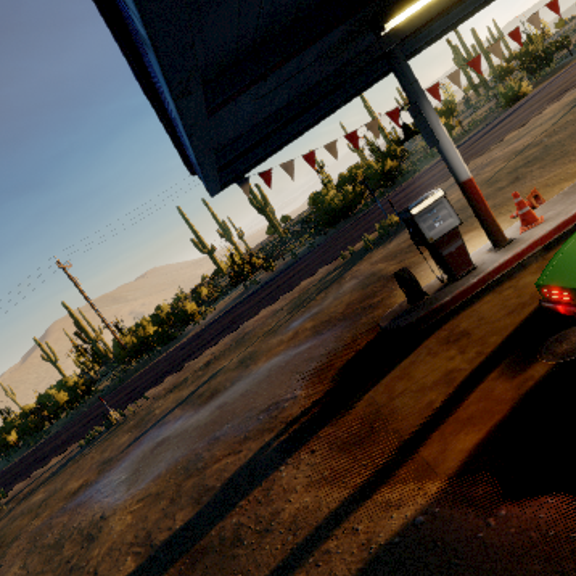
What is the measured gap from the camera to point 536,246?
28.9ft

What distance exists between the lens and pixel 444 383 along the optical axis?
255 inches

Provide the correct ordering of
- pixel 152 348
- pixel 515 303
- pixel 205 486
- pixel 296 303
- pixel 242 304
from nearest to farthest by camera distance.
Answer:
1. pixel 515 303
2. pixel 205 486
3. pixel 296 303
4. pixel 242 304
5. pixel 152 348

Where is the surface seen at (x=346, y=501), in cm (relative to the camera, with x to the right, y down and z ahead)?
(63, 232, 539)

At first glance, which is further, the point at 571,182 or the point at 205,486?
the point at 571,182

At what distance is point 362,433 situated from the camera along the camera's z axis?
21.7ft

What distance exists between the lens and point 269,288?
969 inches

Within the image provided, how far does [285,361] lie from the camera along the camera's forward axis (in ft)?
39.5

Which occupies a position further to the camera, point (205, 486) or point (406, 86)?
point (406, 86)

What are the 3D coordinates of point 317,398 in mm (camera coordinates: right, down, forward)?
(512, 1934, 8793)

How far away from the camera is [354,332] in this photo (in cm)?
1091

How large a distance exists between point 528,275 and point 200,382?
10435 mm

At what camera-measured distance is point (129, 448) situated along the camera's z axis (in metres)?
13.8

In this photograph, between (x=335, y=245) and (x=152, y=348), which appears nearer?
(x=335, y=245)

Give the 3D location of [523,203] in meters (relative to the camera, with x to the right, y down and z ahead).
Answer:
(4.16, -1.45, 9.36)

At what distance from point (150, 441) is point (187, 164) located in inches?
288

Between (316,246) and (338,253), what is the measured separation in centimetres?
850

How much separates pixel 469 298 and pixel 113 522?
7.60 meters

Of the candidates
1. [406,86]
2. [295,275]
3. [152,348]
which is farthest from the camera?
[152,348]

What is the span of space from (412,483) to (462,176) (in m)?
5.96

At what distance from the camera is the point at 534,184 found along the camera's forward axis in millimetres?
12639

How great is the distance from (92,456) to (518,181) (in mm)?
14758

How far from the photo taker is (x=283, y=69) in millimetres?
6607
